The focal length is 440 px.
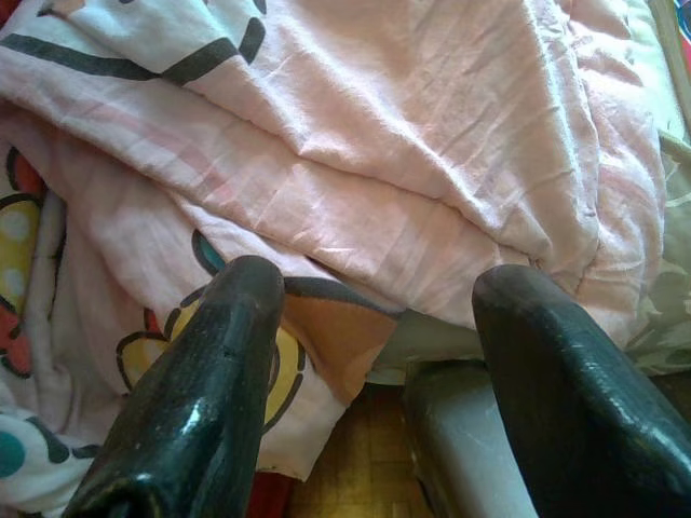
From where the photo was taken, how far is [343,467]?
0.629 m

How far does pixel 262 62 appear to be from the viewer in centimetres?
23.4

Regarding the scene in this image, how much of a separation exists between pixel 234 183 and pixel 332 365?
110mm

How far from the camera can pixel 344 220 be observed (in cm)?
22.3

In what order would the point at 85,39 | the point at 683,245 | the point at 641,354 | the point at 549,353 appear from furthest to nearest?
the point at 641,354 > the point at 683,245 > the point at 85,39 > the point at 549,353

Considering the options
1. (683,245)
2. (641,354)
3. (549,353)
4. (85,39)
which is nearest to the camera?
(549,353)

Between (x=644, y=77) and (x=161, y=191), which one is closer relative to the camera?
(x=161, y=191)

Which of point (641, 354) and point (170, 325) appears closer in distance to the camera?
point (170, 325)

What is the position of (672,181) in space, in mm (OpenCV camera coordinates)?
(193, -45, 252)

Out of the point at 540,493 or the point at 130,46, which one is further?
the point at 130,46

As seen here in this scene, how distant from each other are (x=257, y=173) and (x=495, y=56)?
13.7cm

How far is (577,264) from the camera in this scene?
0.233 meters

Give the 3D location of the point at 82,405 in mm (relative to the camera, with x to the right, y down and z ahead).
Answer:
(-154, 86, 252)

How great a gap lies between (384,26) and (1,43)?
0.193 meters

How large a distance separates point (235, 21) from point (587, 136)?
202 mm

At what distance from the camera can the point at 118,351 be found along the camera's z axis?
0.805ft

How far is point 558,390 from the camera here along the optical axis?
0.210 ft

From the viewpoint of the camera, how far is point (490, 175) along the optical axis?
0.743ft

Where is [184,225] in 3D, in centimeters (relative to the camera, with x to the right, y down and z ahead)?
(-8.1, -1.7, 21.7)

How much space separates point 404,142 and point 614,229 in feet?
0.416

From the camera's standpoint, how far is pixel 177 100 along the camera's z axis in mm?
223

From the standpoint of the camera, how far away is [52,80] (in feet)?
0.689

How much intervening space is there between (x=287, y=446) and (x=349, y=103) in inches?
7.63
